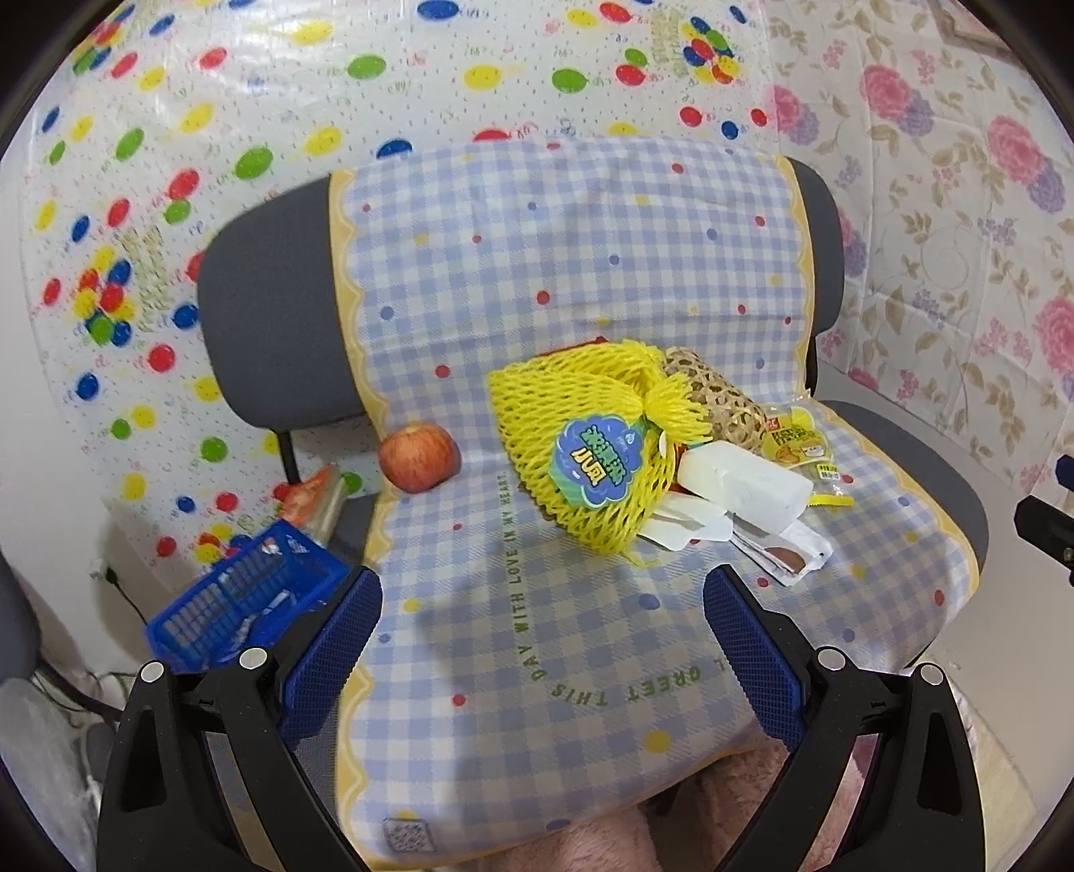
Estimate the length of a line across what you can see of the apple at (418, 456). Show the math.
Real size ≈ 6.8 cm
Endpoints: (405, 427), (433, 487)
Apparent size = √((433 - 405)² + (487 - 427)²) = 66 px
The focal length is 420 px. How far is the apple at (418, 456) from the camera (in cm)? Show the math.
Distance = focal length × real size / apparent size = 420 × 6.8 / 66 = 43.3 cm
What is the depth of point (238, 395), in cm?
37.5
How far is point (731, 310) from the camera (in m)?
0.44
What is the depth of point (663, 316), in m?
0.43
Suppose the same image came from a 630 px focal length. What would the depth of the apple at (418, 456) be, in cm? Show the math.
Distance = focal length × real size / apparent size = 630 × 6.8 / 66 = 64.9 cm
